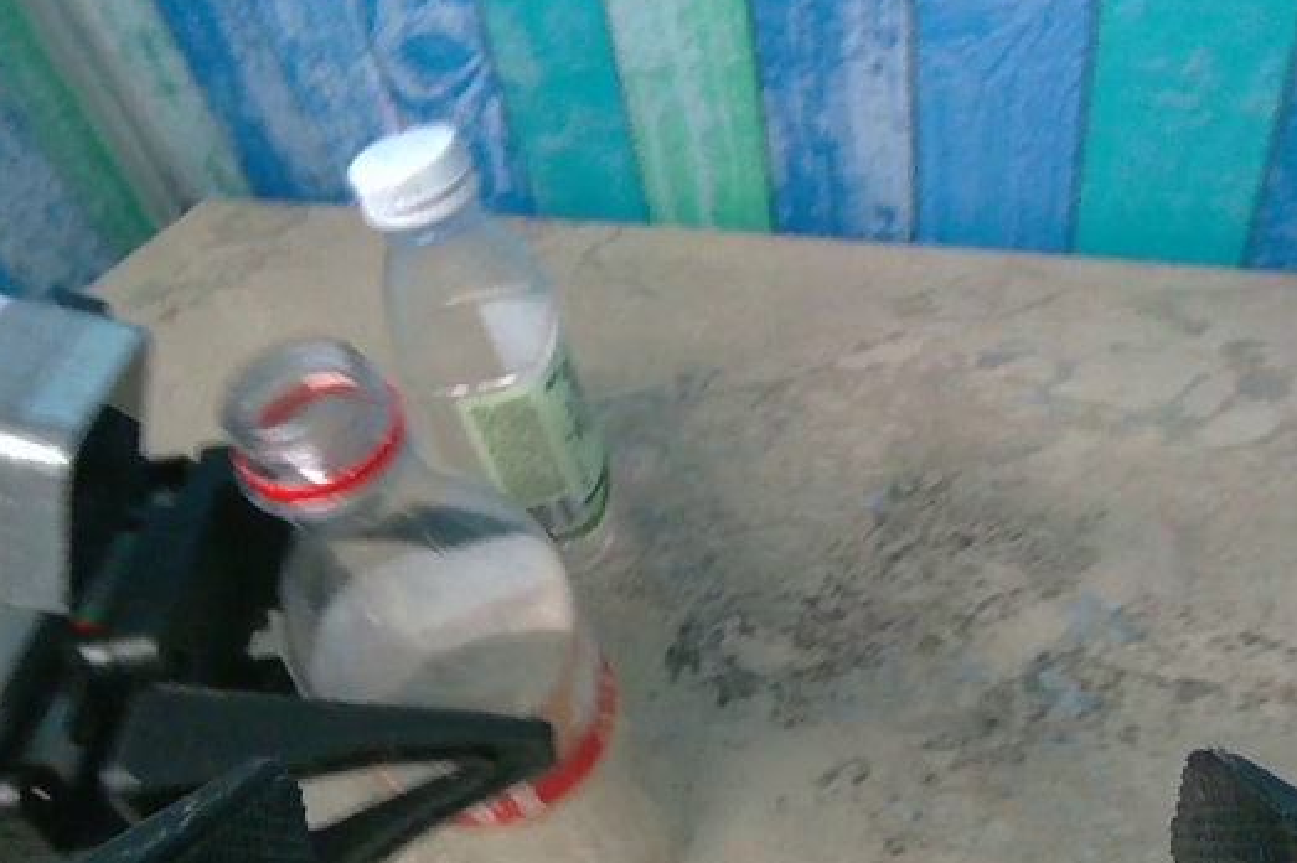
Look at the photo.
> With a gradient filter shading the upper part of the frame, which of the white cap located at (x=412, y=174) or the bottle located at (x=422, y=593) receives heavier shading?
the white cap
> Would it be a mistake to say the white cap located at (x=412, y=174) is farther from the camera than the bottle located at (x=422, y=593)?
no
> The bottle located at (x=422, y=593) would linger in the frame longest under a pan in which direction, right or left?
left
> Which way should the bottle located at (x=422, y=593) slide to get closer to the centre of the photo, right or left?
right
